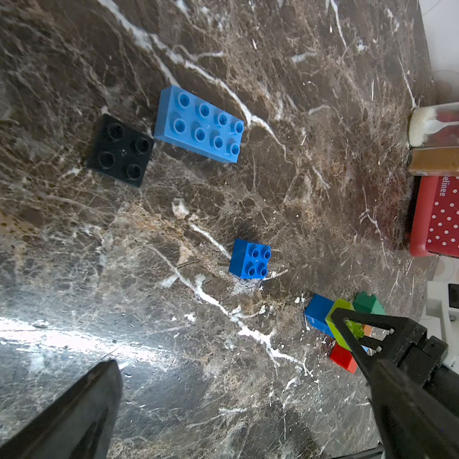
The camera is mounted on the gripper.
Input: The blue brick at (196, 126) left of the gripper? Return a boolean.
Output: true
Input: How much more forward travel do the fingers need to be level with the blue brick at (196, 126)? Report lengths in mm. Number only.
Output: 132
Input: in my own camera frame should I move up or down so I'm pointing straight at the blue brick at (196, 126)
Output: up
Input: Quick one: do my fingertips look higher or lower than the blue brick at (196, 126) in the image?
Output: lower
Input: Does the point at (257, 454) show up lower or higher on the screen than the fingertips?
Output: lower
